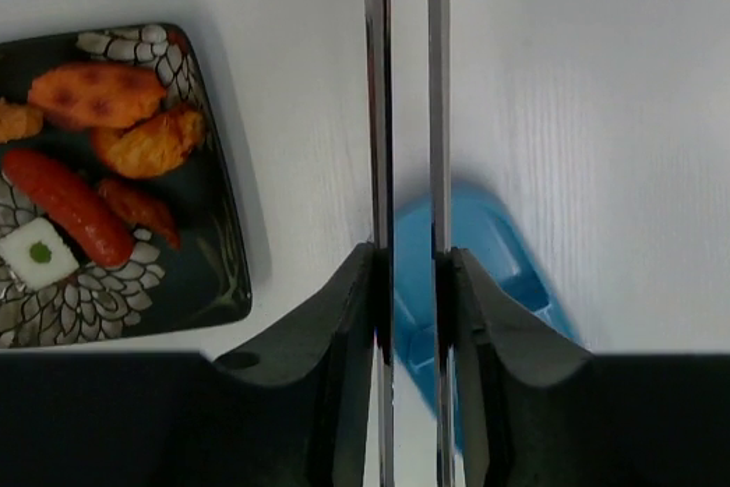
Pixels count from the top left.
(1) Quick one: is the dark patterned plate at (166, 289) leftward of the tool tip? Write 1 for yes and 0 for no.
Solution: 1
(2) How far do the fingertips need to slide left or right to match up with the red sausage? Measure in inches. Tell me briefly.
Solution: 9.0 inches left, more or less.
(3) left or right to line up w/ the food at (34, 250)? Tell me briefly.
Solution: Left, I think.
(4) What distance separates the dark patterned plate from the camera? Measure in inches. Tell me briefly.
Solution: Looks like 14.2 inches.
